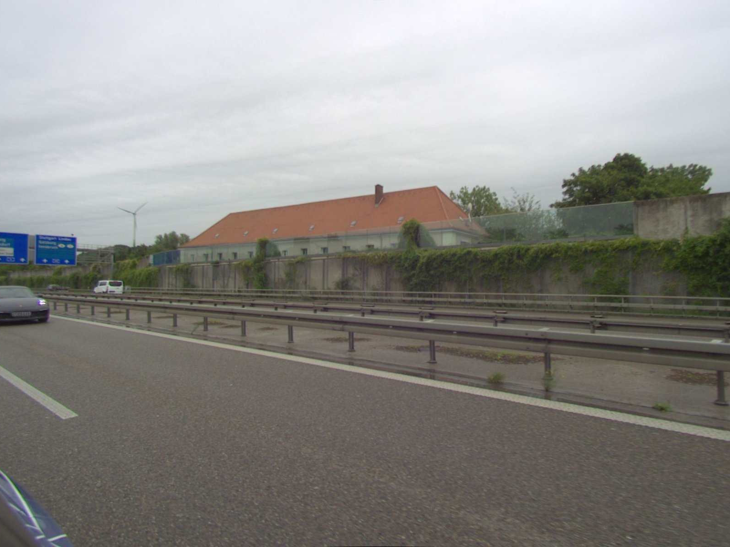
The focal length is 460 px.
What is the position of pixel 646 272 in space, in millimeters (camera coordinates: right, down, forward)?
(15057, -68, 23844)

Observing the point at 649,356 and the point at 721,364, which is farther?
the point at 649,356

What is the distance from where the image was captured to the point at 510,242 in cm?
2922

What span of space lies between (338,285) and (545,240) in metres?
18.8

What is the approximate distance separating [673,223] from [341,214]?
37011 millimetres

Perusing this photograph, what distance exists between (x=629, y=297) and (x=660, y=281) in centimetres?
176

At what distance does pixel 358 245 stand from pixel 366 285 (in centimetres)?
1175

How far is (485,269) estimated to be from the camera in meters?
30.3

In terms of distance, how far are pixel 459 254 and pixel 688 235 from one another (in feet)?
42.7

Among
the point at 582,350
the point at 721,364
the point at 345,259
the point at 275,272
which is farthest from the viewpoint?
the point at 275,272

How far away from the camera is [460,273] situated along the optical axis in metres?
31.1

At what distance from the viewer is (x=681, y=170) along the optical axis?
2115 inches

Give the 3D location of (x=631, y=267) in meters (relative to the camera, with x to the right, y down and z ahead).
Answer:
(14.27, -0.32, 23.93)

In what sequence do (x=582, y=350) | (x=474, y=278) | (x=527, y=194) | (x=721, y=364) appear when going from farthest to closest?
(x=527, y=194) > (x=474, y=278) > (x=582, y=350) > (x=721, y=364)

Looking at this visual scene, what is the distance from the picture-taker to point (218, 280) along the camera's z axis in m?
54.8

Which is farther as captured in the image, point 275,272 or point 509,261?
point 275,272

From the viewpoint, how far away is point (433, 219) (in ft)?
149

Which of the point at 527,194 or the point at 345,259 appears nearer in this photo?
the point at 527,194

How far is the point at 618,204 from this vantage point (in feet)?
103

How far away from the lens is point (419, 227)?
3460 cm

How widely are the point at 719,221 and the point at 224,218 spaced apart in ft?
206

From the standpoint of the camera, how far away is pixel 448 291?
106 ft

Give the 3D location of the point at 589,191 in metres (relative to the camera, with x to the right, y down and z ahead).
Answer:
(17.05, -6.07, 34.02)
